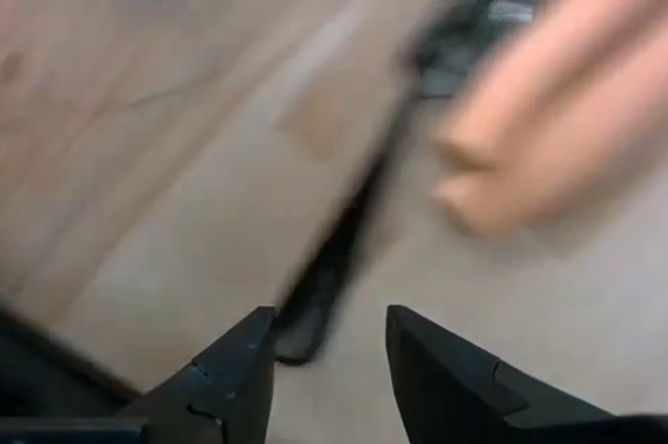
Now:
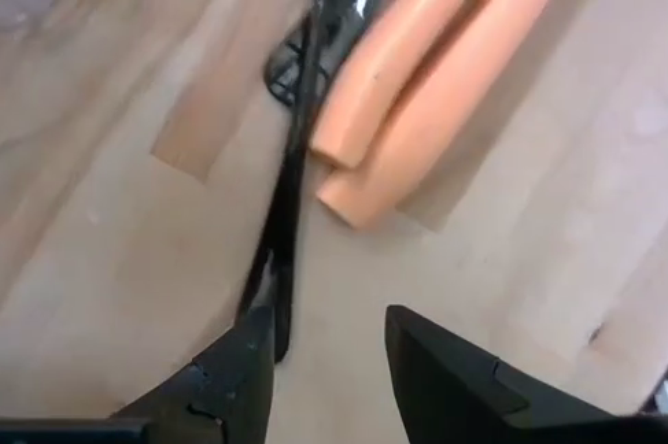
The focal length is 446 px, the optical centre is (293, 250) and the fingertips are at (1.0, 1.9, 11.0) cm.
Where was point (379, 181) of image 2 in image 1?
[512, 189]
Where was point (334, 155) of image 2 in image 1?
[471, 147]
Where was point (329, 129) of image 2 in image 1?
[467, 123]
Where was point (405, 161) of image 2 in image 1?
[548, 171]
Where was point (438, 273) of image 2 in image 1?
[559, 305]
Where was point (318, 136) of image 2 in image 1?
[452, 129]
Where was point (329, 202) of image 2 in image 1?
[449, 200]
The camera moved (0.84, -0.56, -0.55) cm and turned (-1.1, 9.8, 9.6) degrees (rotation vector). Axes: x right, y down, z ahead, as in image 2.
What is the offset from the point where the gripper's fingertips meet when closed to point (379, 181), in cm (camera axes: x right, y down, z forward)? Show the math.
Same point in image 1: (512, 189)
Lens distortion: small
With the camera's turn undone = (512, 189) rotated by (1.1, -9.8, -9.6) degrees = (412, 157)
Disparity in x = 412 − 379 = 33 px
Pixels from centre = 412 − 293 = 119 px
Depth = (focal length × move right − pixels from centre × move ahead) ÷ disparity = (446 × 0.84 − 119 × (-0.55)) ÷ 33 = (374.64 − (-65.45)) ÷ 33 = 440.09 ÷ 33 = 13.3 cm
Right of the camera = (x − centre x) × depth ÷ focal length = (379 − 293) × 13.3 ÷ 446 = 2.6 cm
Down from the camera = (y − centre y) × depth ÷ focal length = (181 − 250) × 13.3 ÷ 446 = -2.1 cm
From the fingertips = (right, down, depth) − fingertips = (2.6, -2.1, 13.3) − (1.0, 1.9, 11.0) = (1.6, -4.0, 2.3) cm
Between the fingers? no
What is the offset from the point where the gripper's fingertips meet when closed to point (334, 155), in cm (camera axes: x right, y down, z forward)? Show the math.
Same point in image 1: (471, 147)
Lens distortion: small
With the camera's turn undone = (471, 147) rotated by (1.1, -9.8, -9.6) degrees = (369, 122)
Disparity in x = 369 − 334 = 35 px
Pixels from centre = 369 − 293 = 76 px
Depth = (focal length × move right − pixels from centre × move ahead) ÷ disparity = (446 × 0.84 − 76 × (-0.55)) ÷ 35 = (374.64 − (-41.8)) ÷ 35 = 416.44 ÷ 35 = 11.9 cm
Right of the camera = (x − centre x) × depth ÷ focal length = (334 − 293) × 11.9 ÷ 446 = 1.1 cm
Down from the camera = (y − centre y) × depth ÷ focal length = (155 − 250) × 11.9 ÷ 446 = -2.5 cm
From the fingertips = (right, down, depth) − fingertips = (1.1, -2.5, 11.9) − (1.0, 1.9, 11.0) = (0.1, -4.4, 0.9) cm
Between the fingers? no
